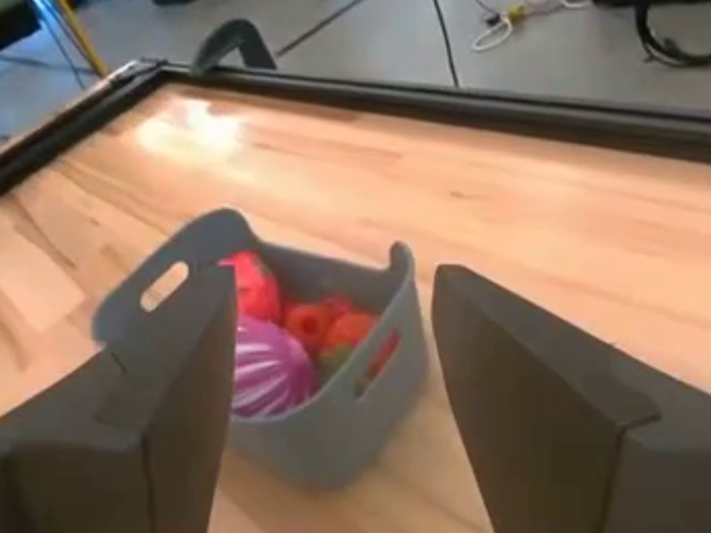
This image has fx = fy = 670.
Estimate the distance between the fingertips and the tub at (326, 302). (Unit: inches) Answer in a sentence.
Distance from the claw tips to the tub at (326, 302) is estimated at 8.7 inches.
